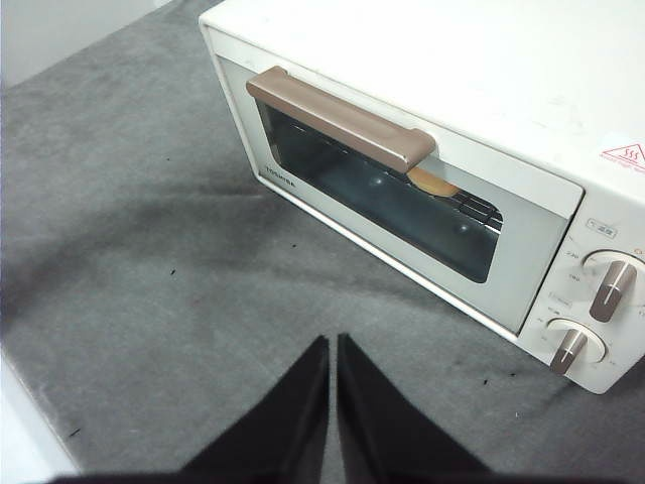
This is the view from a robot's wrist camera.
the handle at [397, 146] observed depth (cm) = 24.9
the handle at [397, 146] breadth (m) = 0.024
